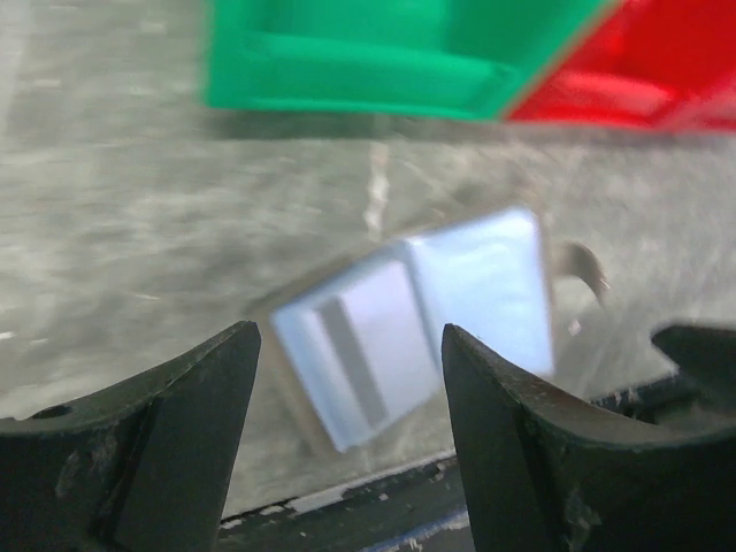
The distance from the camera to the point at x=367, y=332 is 22.1 cm.
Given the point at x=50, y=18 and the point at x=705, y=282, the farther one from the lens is the point at x=705, y=282.
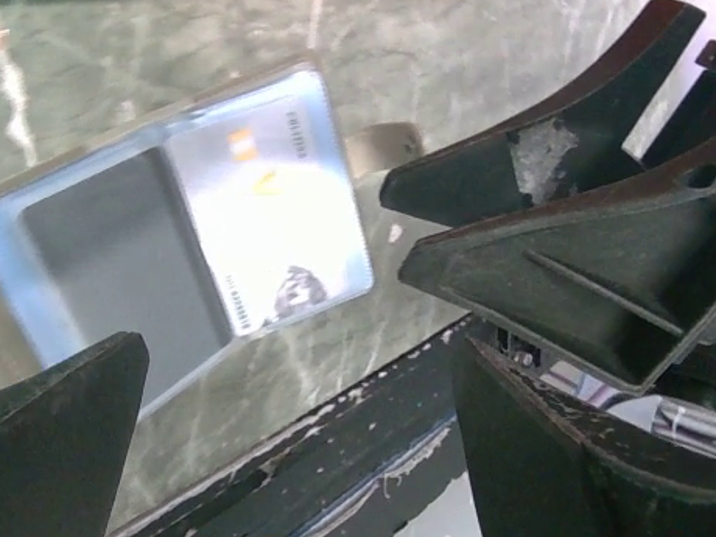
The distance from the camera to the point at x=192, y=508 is 26.0 cm.
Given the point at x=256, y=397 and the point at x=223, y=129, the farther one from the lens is the point at x=256, y=397.
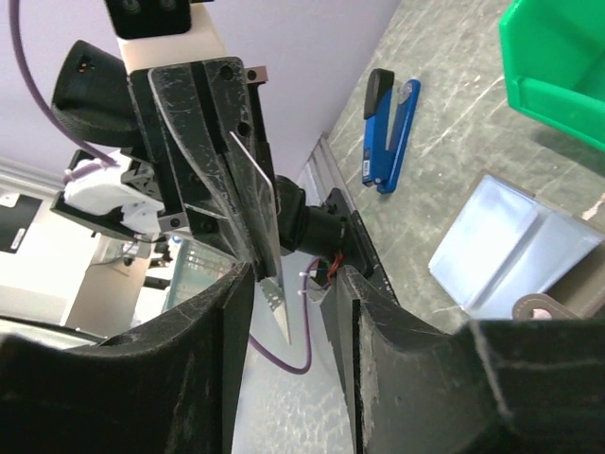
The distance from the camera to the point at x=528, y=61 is 25.3 cm.
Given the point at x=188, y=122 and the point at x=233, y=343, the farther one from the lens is the point at x=188, y=122.
